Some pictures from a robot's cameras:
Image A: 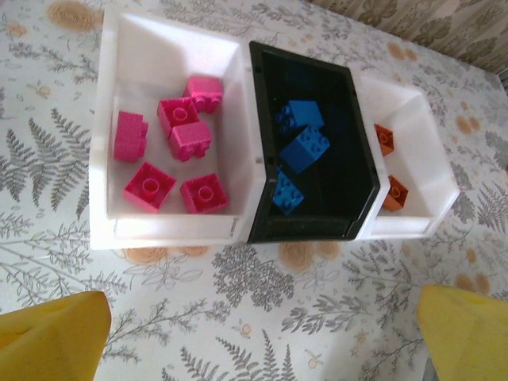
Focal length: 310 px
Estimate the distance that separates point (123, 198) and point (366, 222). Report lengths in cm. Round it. 23 cm
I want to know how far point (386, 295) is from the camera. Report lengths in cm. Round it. 35 cm
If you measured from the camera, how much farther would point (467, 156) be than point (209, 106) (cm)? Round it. 21 cm
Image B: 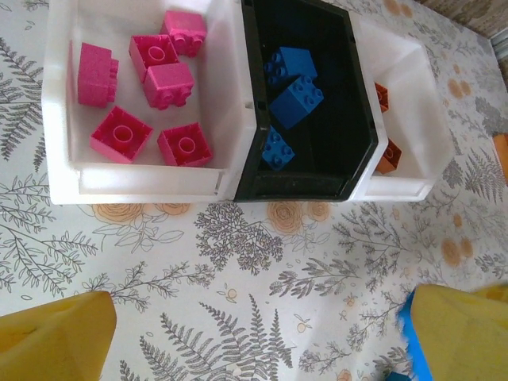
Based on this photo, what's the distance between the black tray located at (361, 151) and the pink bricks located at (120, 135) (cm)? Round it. 20 cm
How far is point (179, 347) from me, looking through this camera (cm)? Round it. 22 cm
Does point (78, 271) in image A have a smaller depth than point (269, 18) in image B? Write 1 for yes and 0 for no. 1
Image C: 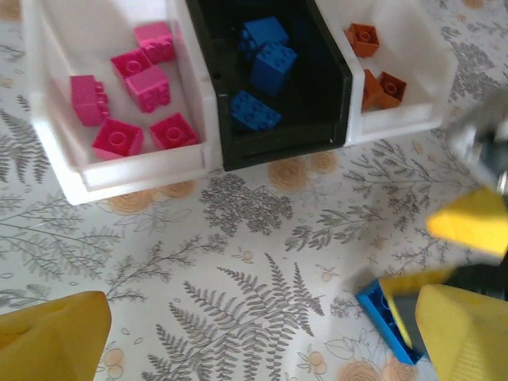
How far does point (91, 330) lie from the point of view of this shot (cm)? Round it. 9 cm
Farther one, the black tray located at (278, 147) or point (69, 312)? The black tray located at (278, 147)
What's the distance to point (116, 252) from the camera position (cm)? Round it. 25 cm
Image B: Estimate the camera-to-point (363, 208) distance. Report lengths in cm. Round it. 35 cm
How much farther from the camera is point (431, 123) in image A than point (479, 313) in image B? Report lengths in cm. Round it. 30 cm
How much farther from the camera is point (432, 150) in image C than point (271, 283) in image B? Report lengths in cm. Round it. 8 cm
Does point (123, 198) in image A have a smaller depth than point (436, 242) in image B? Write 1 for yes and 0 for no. 1
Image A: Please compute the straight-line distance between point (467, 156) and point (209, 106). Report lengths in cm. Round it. 46 cm
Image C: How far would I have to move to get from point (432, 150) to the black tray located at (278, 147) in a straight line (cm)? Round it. 20 cm
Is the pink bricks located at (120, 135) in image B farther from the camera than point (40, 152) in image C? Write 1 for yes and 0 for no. 0
